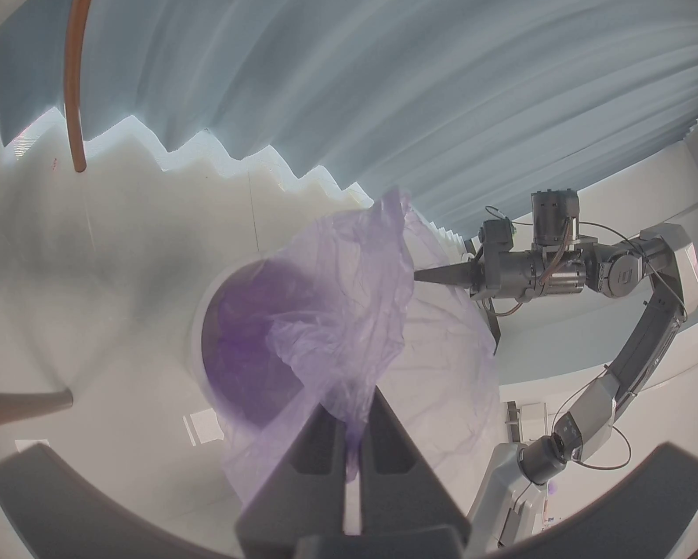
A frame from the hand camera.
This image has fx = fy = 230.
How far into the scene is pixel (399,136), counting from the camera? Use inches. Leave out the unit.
25
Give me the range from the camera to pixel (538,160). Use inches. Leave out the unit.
34
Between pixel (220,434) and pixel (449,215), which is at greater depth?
pixel (449,215)
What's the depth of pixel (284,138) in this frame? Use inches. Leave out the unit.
23
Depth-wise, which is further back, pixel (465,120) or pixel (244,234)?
pixel (465,120)
